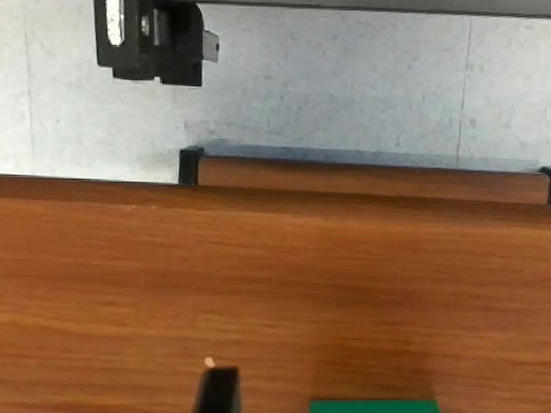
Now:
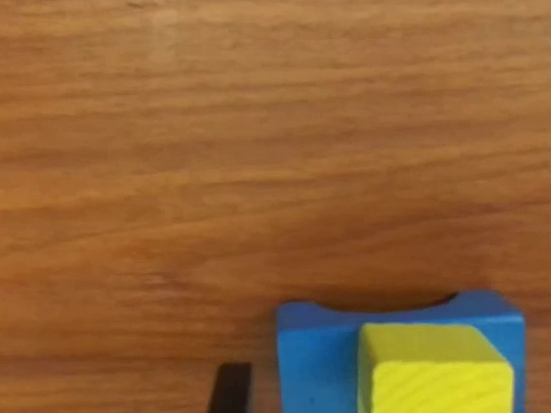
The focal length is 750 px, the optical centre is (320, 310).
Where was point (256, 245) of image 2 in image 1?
out of view
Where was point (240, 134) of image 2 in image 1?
[16, 378]
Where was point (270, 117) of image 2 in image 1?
[33, 371]
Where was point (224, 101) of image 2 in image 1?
[7, 361]
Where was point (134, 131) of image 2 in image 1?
out of view
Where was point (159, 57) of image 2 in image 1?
out of view
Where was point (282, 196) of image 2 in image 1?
[39, 412]
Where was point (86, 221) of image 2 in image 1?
out of view
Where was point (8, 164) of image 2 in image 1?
out of view
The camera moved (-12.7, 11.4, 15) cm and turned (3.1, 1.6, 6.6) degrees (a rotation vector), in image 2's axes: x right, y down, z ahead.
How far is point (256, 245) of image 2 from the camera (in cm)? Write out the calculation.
Same point in image 1: out of view, so can't triangulate
Estimated depth ≈ 20.5 cm
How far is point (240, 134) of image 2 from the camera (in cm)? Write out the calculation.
Same point in image 1: (16, 378)
Lens distortion: small
Corrected for the turn = (16, 378) rotated by (-3.1, -1.6, -6.6) degrees = (1, 457)
Shift in y = 457 - 134 = 323 px
Pixels from centre = 457 - 310 = 147 px
Depth = (focal length * move down - pixels from centre * move ahead) / shift = (750 * 11.4 - 147 * 15) / 323 = (8550 - 2205) / 323 = 6345 / 323 = 19.6 cm
